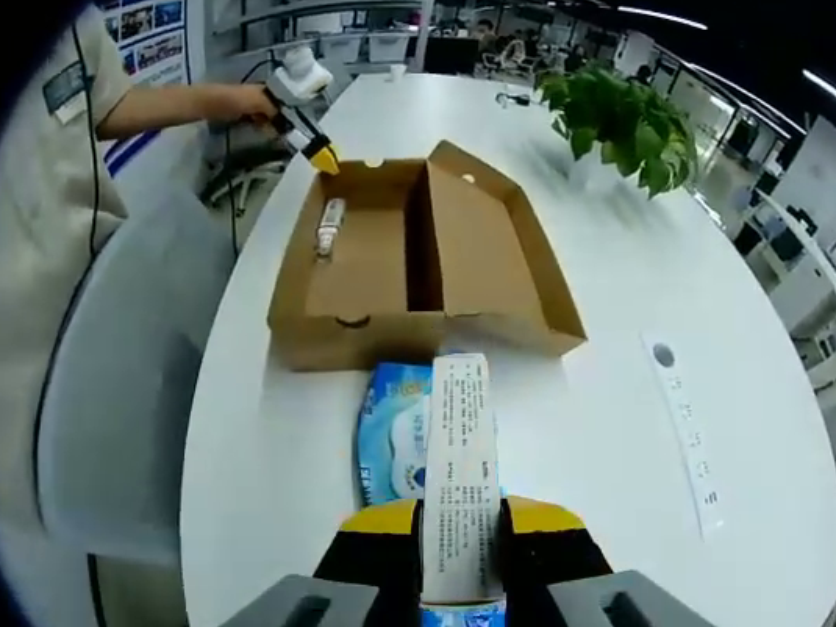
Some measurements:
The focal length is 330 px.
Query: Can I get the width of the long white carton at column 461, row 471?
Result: 26 millimetres
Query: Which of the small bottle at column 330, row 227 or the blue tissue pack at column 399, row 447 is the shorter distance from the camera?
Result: the blue tissue pack
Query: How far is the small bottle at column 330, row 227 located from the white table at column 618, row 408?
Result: 428 millimetres
